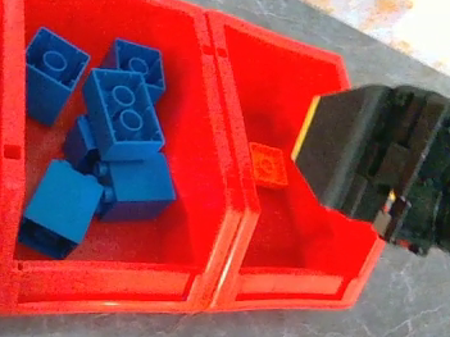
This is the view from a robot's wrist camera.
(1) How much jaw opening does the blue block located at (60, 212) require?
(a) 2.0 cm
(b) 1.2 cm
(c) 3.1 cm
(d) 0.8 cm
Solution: (c)
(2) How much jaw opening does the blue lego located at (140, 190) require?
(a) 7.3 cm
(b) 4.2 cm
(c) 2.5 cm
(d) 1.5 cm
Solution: (b)
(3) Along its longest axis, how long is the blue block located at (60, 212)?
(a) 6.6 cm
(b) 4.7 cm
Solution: (b)
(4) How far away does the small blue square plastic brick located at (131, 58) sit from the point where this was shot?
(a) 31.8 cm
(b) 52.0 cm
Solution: (a)
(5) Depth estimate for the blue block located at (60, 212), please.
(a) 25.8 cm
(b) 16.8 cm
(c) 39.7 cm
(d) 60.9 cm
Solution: (a)
